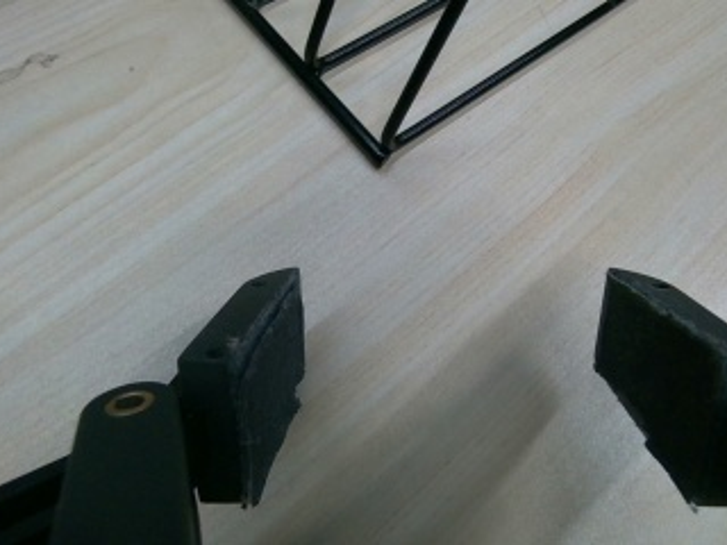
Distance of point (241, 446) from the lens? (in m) It's about 0.069 metres away.
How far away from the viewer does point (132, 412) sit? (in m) Point (132, 412) sits about 0.065 metres away.
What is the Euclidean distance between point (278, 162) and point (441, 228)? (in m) I'd say 0.047 metres.
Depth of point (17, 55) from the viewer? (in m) Depth: 0.145 metres.
